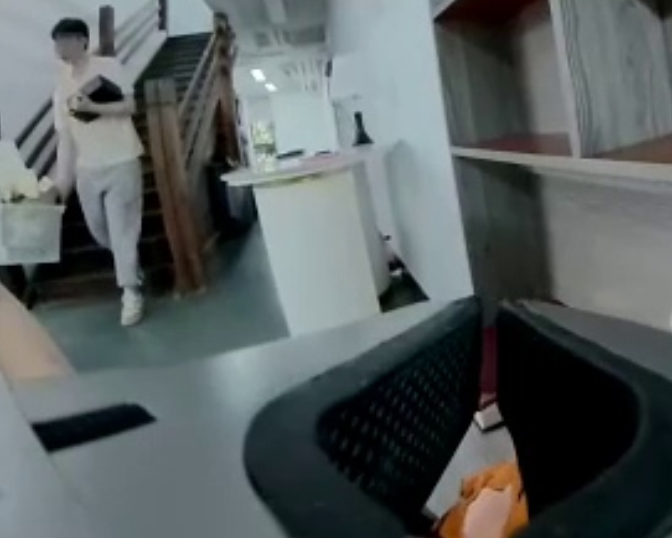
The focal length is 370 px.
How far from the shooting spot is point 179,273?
2.536m

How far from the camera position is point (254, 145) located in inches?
159.62

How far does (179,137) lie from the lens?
2300 mm

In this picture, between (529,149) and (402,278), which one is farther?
(402,278)

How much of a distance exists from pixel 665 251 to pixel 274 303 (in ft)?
6.496

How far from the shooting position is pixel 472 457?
441 mm

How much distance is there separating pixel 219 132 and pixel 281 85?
0.818m

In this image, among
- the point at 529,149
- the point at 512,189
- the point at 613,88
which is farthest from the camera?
the point at 512,189

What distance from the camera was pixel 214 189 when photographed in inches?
140.35

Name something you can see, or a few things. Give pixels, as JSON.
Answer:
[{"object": "person", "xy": [97, 149]}, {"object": "pack", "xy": [482, 507]}]

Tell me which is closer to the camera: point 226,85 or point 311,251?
point 311,251

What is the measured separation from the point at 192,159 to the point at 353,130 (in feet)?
6.114

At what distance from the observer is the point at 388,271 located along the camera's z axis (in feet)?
6.635

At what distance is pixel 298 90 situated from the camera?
384.1cm

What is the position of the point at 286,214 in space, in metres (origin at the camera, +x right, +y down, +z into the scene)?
(-0.135, -0.141, 1.073)

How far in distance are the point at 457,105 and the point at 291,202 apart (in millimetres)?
625

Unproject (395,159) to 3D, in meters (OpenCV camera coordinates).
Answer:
(0.239, -0.459, 1.588)

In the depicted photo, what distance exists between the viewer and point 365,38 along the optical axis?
1.709 meters
